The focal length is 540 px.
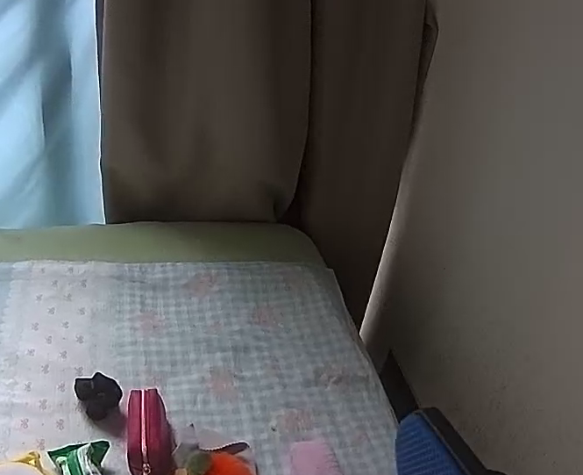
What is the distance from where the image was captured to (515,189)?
0.69m

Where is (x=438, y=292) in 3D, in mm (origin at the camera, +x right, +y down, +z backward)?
(253, 90, -891)

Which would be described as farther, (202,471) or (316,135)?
(316,135)

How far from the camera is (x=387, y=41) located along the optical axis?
86.9cm

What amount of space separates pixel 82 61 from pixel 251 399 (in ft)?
2.47

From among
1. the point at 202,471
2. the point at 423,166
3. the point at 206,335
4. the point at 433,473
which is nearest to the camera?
the point at 433,473

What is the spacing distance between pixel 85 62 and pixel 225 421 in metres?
0.77

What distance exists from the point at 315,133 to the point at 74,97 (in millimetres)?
507

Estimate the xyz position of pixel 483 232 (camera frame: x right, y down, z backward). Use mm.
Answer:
(289, -10, -770)

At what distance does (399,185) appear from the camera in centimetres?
101.0

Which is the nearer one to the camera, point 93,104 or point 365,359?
point 365,359

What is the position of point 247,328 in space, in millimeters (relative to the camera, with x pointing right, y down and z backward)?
(-64, 136, -798)

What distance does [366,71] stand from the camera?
903 millimetres

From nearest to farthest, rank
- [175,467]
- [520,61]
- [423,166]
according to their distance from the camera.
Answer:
1. [175,467]
2. [520,61]
3. [423,166]

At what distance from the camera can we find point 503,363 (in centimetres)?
71.6

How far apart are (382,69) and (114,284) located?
0.58 metres

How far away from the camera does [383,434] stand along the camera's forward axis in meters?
0.67

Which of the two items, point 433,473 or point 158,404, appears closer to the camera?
point 433,473

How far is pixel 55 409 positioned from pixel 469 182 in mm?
678

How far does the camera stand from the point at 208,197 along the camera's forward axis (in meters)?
1.00

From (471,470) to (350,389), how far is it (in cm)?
65.7

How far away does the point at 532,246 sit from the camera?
0.66 m

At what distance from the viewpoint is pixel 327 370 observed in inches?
29.49
